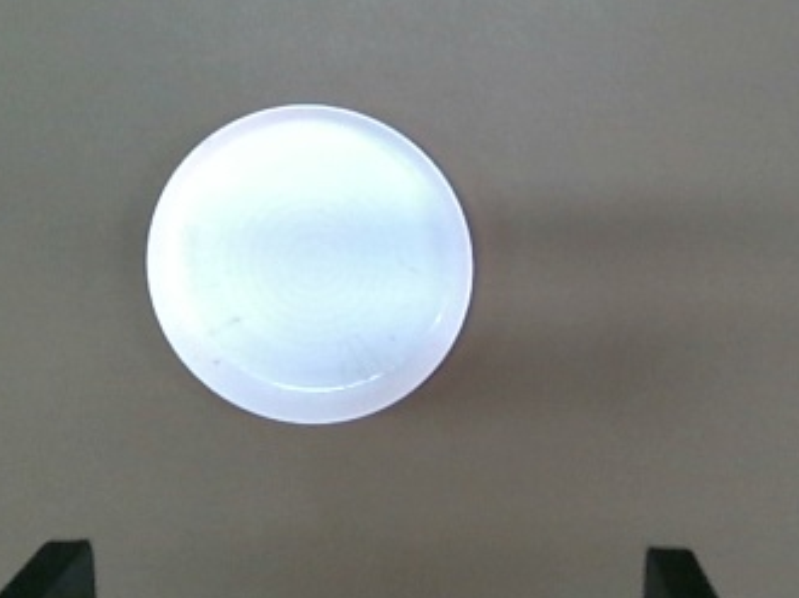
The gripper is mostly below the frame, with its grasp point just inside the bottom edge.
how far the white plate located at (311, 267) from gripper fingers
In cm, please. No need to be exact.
39

